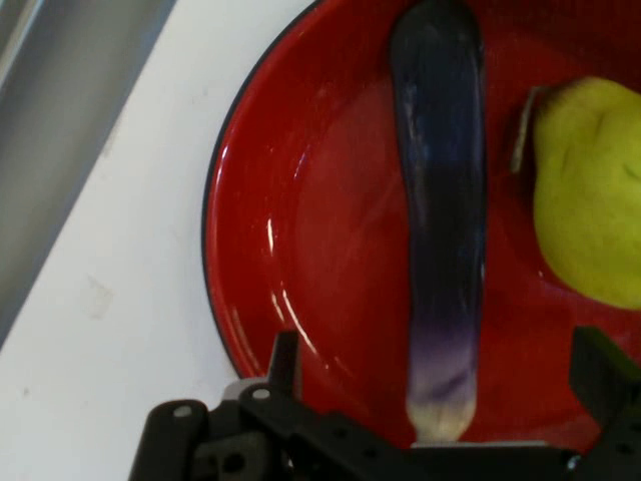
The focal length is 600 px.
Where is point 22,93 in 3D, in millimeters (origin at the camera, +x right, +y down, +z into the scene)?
(-186, -91, 380)

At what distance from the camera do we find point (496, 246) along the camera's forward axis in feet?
0.918

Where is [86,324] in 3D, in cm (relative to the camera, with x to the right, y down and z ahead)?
(-12.8, 4.6, 33.3)

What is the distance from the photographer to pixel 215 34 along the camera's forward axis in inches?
12.55

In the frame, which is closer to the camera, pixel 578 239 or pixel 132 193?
pixel 578 239

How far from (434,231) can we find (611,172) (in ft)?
0.234

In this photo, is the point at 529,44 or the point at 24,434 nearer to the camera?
the point at 529,44

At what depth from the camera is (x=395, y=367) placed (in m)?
0.290

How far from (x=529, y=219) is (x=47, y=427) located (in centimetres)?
27.7

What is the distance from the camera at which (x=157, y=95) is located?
0.326 m

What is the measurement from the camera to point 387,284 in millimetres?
292

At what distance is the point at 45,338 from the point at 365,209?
7.59 inches

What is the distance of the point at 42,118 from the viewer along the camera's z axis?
1.224ft

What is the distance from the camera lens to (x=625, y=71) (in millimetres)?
264

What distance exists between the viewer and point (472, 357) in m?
0.248

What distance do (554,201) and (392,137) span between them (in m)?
0.093

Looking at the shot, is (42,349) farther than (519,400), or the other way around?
(42,349)

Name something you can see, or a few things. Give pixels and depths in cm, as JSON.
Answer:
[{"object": "purple eggplant", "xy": [440, 200], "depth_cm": 25.1}, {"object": "red plate", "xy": [321, 251], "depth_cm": 29.9}, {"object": "yellow-green pear", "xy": [591, 190], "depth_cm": 20.9}]
